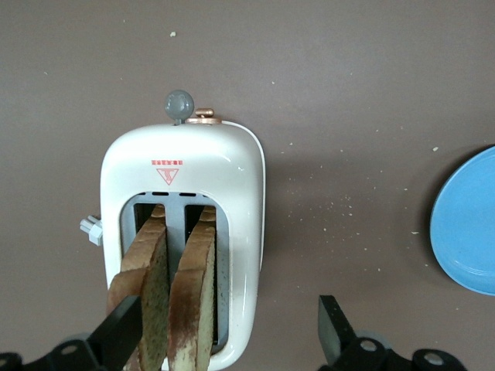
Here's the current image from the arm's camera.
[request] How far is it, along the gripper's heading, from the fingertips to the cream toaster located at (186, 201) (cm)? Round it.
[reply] 8 centimetres
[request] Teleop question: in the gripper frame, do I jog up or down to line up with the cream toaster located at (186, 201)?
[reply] up
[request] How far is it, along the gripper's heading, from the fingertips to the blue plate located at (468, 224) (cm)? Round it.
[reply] 22 centimetres
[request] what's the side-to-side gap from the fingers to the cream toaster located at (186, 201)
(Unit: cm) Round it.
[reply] left by 4 centimetres
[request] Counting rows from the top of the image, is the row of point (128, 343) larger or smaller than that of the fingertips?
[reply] larger
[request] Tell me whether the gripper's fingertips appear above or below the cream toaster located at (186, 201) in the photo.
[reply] below
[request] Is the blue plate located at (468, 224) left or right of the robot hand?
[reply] right
